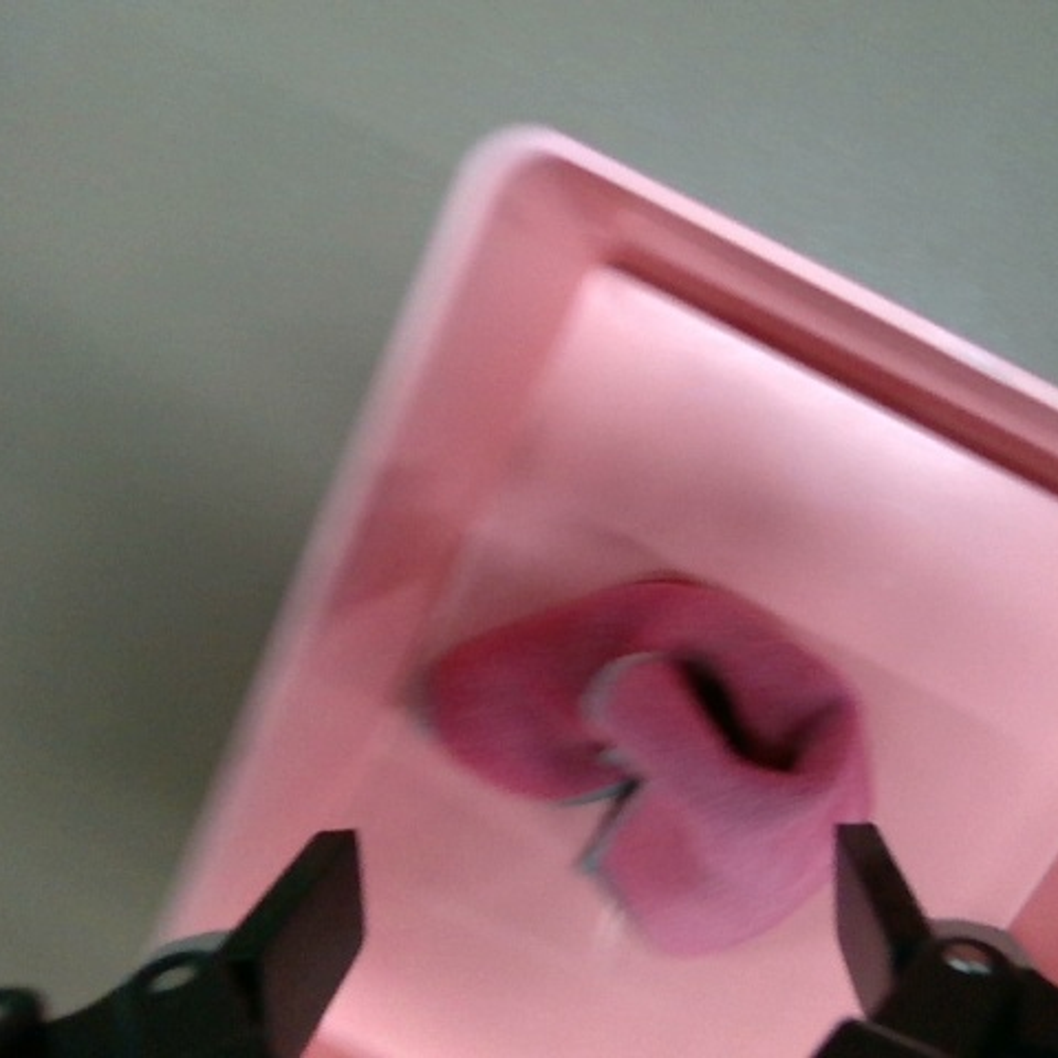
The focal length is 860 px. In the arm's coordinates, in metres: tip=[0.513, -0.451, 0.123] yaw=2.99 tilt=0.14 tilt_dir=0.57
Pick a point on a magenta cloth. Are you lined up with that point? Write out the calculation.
Magenta cloth: pixel (660, 695)
Where the gripper would land: (648, 676)
Error right in the image ≈ 0.004 m
Error up in the image ≈ -0.005 m
Image right, in the arm's axes = (cos(yaw), sin(yaw)) = (cos(2.99), sin(2.99)) = (-0.989, 0.151)
Image up, in the arm's axes = (-sin(yaw), cos(yaw)) = (-0.151, -0.989)
Move = error right * image right + error up * image up = 0.004 * (-0.989, 0.151) + (-0.005) * (-0.151, -0.989) = (-0.003, 0.006) m
Goal = tip + move = (0.513, -0.451) + (-0.003, 0.006) = (0.510, -0.445) m
Distance to move = sqrt((-0.003)^2 + 0.006^2) = 0.007 m
Lined up (within 0.02 m)? 0.007 < 0.02, so yes
